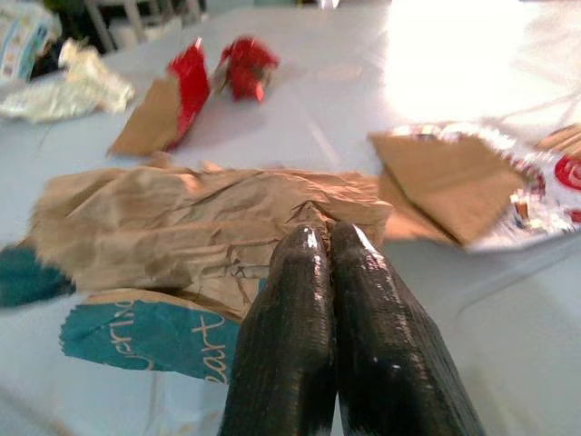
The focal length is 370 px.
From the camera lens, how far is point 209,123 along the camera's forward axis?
0.294 m

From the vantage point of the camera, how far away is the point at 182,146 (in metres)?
0.270

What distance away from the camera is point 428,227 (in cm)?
15.6

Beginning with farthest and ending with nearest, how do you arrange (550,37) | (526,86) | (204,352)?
(550,37) > (526,86) > (204,352)

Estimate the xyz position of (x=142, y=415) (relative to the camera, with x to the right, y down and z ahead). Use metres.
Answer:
(-0.044, 0.060, 0.110)

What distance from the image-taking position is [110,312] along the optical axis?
4.53 inches

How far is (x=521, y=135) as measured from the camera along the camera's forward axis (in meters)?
0.229

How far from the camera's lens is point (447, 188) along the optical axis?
6.76 inches

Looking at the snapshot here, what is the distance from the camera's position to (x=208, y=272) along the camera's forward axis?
4.76 inches

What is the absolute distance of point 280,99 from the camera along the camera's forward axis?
0.316 meters

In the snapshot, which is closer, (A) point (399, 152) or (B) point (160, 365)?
(B) point (160, 365)

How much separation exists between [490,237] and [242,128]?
19.2 cm

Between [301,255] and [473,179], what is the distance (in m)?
0.141

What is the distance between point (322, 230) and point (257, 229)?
2.2 cm

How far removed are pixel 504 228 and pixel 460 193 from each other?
0.026 m

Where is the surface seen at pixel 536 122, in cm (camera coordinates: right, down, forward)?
(16.4, -6.1, 24.3)

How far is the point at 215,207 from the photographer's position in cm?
13.2

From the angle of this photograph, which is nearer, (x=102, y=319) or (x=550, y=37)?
(x=102, y=319)

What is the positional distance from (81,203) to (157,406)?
0.266 feet

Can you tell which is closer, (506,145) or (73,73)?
(506,145)

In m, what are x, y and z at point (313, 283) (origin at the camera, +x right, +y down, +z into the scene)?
(0.004, 0.013, 0.068)

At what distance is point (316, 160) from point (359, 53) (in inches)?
9.09

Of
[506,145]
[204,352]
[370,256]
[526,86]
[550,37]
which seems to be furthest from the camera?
[550,37]
